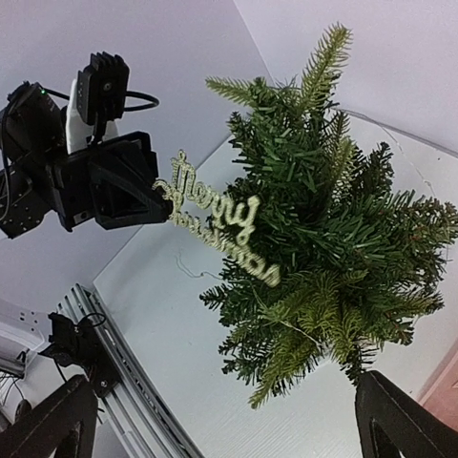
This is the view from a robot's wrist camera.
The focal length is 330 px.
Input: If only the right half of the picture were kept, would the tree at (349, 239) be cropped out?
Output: no
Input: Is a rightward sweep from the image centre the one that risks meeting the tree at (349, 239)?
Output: yes
